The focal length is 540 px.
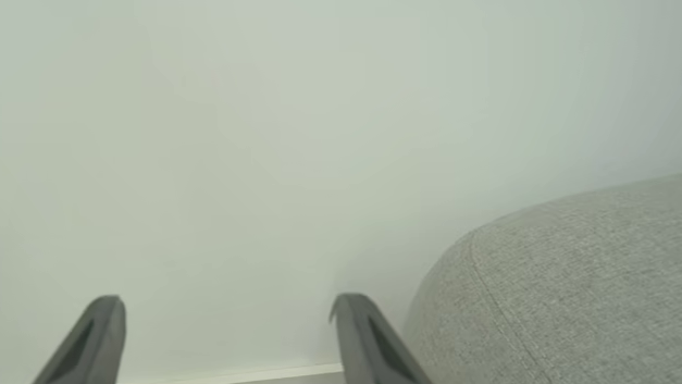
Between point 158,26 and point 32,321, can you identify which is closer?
point 158,26

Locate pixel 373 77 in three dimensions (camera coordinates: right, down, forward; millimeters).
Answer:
(22, -84, 435)

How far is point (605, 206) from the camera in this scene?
307 mm

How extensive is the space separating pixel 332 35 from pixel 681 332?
28.8 centimetres

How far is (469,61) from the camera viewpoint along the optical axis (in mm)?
445

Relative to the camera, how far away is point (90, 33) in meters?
0.377

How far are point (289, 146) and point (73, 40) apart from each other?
182 mm

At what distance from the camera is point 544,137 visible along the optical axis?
0.484 m

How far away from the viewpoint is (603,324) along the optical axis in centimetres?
23.0

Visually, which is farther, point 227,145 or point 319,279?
point 319,279

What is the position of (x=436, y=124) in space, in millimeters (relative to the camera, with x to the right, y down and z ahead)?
(72, -51, 461)

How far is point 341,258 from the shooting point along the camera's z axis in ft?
1.632

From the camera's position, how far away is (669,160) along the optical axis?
0.513m

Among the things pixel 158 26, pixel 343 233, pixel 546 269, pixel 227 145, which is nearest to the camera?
pixel 546 269

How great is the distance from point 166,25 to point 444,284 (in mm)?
259

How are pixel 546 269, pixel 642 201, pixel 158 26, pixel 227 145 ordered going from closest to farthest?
pixel 546 269, pixel 642 201, pixel 158 26, pixel 227 145

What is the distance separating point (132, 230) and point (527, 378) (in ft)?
1.104

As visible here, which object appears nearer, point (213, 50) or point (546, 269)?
point (546, 269)

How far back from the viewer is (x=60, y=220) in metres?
0.429

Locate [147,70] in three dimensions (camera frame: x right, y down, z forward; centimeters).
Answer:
(-14.3, -9.3, 39.6)

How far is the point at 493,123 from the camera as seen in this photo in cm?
47.0

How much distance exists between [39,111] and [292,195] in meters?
0.215

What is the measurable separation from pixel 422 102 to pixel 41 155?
304 millimetres
